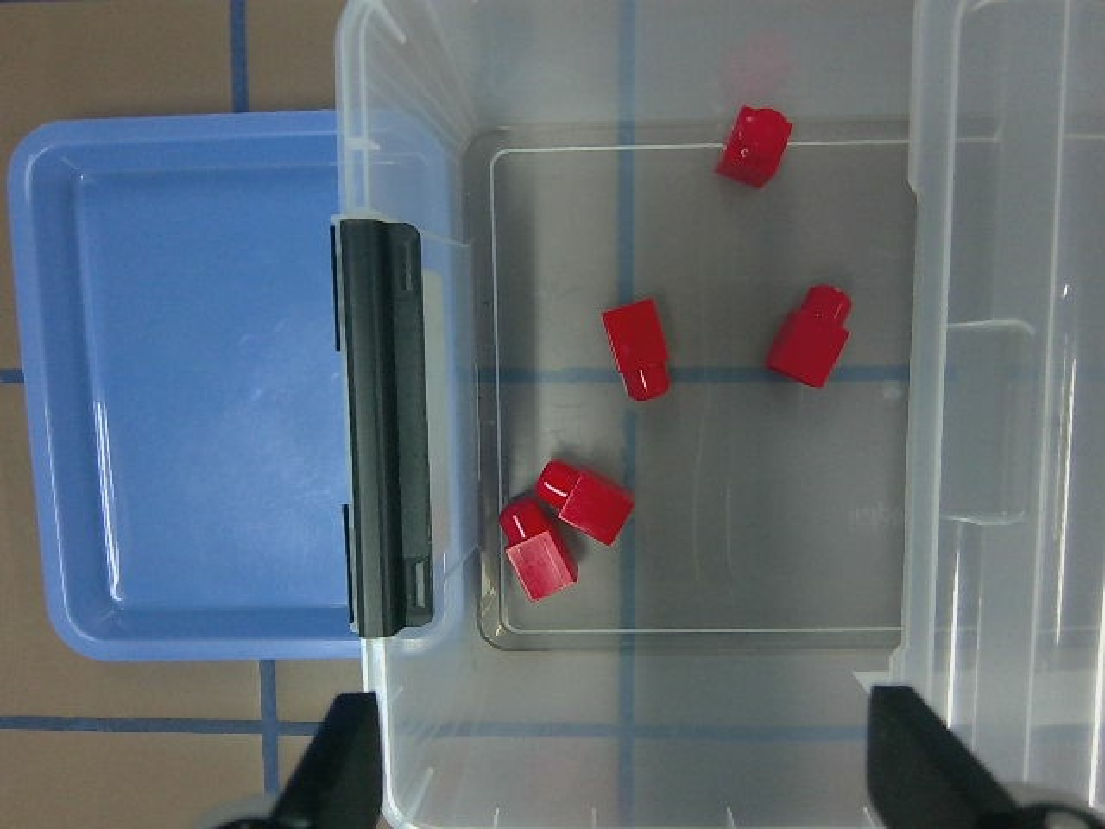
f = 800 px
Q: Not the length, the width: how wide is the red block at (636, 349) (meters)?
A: Best guess: 0.032 meters.
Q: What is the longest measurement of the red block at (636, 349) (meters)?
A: Approximately 0.057 meters.
